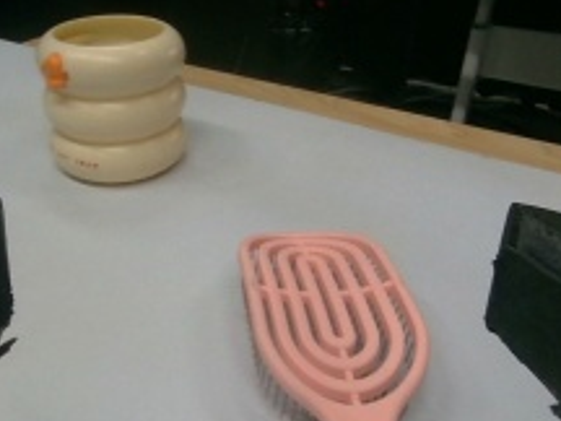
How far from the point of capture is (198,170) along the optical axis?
40.9cm

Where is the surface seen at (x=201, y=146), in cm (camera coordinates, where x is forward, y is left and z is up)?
(44.1, 6.3, 5.0)

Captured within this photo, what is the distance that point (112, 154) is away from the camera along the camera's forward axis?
0.367 metres

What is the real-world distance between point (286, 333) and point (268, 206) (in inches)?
5.98

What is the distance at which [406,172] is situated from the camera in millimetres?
424

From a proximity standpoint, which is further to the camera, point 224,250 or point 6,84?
point 6,84

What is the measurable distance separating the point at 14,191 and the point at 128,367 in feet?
0.611

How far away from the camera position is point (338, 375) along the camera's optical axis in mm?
229

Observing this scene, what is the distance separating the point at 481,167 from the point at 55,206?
0.305 meters

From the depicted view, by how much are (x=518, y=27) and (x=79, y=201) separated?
1593 mm

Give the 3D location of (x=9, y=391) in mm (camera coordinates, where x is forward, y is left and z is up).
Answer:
(236, 120, -81)

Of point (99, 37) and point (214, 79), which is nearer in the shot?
point (99, 37)

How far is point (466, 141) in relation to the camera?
1.703ft

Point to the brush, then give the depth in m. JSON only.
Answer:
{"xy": [338, 344], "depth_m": 0.237}

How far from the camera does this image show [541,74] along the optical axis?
1.642 m

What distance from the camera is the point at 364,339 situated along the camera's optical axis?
0.243 metres

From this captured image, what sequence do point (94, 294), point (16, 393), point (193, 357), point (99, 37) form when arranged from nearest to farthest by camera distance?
point (16, 393)
point (193, 357)
point (94, 294)
point (99, 37)

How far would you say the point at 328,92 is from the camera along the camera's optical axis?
2.129 m
